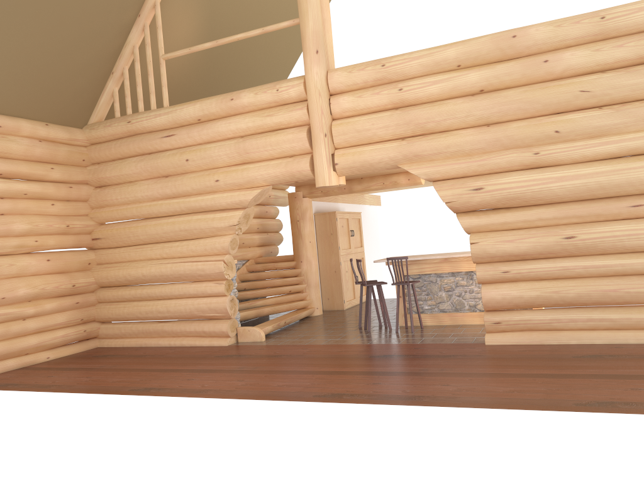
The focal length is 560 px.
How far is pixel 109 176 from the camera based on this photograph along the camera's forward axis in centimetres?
1095

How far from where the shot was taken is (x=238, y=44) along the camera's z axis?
13484 millimetres

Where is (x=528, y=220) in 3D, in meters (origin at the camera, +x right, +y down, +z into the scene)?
(2.95, -0.30, 7.96)

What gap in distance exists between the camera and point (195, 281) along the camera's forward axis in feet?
34.1

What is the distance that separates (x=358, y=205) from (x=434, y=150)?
334 inches

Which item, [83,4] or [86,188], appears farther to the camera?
[86,188]

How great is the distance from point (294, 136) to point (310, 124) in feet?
1.22

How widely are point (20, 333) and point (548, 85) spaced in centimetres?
938

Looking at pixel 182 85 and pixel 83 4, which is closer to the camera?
pixel 83 4

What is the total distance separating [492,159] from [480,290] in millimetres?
2751

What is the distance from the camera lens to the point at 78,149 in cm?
1102

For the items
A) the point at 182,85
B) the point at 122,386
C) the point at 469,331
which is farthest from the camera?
the point at 182,85

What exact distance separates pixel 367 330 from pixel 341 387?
3846 millimetres

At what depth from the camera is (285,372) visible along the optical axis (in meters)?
7.47

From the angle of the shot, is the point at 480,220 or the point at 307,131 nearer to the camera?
the point at 480,220

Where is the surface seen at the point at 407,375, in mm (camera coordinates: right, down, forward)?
(1035, 1619, 6727)

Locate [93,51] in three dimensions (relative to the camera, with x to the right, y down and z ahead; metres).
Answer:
(-4.25, -3.52, 10.36)

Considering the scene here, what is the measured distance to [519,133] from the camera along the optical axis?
7.88m

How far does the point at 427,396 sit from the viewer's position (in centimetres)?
581

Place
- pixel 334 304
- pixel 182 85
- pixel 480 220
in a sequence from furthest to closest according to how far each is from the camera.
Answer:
pixel 334 304 → pixel 182 85 → pixel 480 220

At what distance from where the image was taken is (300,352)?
875cm

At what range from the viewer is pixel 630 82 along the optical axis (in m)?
7.31

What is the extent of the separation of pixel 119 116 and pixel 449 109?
6596 millimetres
